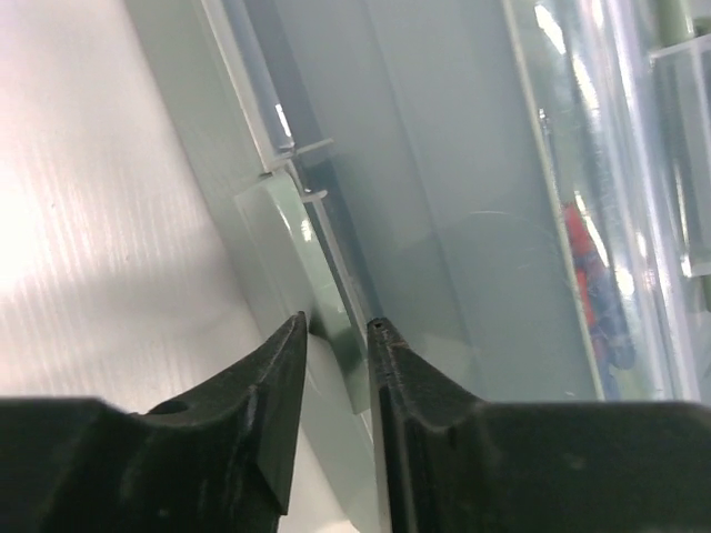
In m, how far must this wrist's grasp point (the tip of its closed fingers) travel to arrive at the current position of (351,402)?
0.030

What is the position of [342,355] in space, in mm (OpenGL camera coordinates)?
(-5, -29, -152)

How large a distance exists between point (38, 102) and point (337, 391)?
0.193m

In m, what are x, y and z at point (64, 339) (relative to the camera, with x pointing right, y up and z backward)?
(-0.140, -0.032, -0.206)

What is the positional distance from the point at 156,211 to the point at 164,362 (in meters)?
0.082

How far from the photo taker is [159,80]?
22.8cm

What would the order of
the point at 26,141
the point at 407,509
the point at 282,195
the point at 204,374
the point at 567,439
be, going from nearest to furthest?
the point at 567,439 → the point at 407,509 → the point at 282,195 → the point at 26,141 → the point at 204,374

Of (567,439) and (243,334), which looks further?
(243,334)

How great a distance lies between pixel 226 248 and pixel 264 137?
0.361 ft

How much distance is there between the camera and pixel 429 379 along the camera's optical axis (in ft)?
0.293

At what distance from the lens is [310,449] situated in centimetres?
28.5

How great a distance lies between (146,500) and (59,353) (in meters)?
0.203

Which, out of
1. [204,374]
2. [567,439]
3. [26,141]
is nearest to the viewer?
[567,439]

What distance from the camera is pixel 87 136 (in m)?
0.214

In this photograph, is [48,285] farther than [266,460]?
Yes

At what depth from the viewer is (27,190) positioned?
0.198 metres

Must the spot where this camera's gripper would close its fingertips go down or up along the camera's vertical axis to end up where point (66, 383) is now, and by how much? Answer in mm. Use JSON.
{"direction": "down", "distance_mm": 35}

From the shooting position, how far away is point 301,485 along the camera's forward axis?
11.18 inches

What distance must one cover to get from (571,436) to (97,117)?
25.3 centimetres

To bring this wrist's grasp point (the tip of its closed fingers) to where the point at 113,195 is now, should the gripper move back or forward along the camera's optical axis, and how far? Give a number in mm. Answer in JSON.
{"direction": "forward", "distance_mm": 72}

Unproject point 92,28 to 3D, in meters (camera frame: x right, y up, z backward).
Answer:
(-0.134, 0.123, -0.216)

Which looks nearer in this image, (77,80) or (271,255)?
(271,255)

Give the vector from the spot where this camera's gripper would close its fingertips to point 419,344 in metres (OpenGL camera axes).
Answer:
(0.033, -0.013, -0.039)

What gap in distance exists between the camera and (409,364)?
0.098 meters

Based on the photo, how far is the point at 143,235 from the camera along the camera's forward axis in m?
0.229

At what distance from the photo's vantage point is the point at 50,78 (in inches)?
8.08
